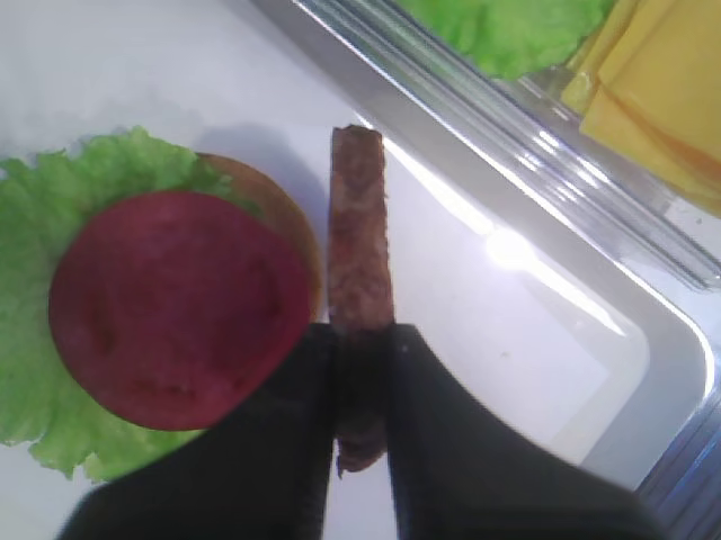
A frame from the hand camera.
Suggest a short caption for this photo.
Robot gripper assembling a burger
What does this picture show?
A dark gripper holds a brown patty edge-on above a pale surface, beside a stack of green leaf, bun and a round red slice, with yellow slices in a corner.
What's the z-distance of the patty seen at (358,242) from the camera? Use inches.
About 5.0 in
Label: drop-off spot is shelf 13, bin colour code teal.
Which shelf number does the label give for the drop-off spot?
The label gives shelf 13.
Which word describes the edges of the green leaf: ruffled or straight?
Ruffled
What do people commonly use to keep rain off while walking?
An umbrella
